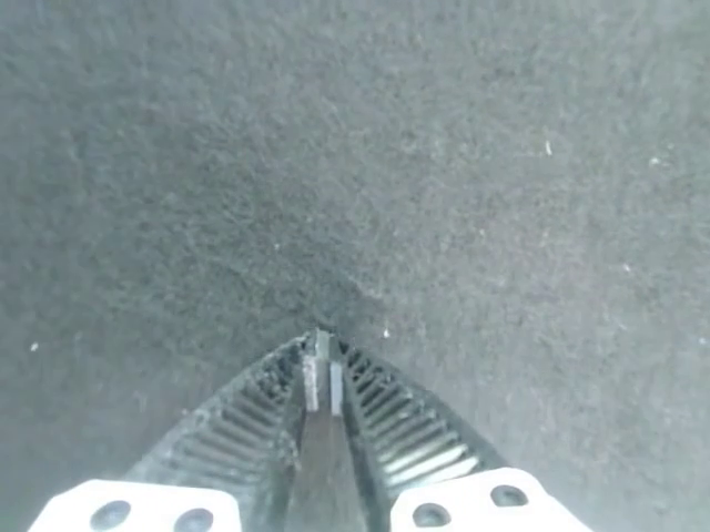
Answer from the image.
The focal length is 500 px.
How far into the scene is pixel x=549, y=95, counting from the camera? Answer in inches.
4.4
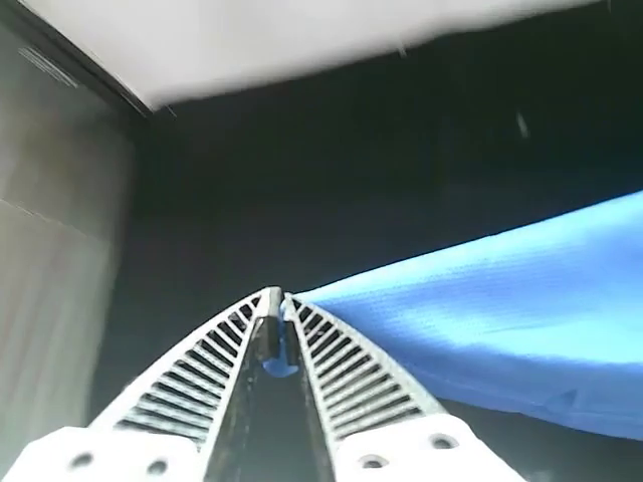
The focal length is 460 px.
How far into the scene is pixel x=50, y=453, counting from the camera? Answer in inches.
2.9
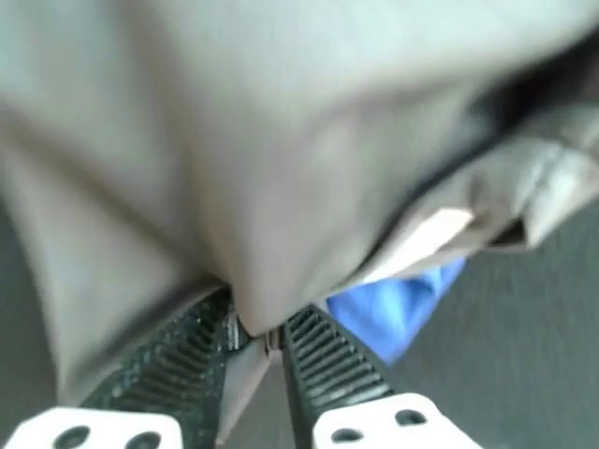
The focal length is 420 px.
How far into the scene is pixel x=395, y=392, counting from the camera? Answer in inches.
3.9
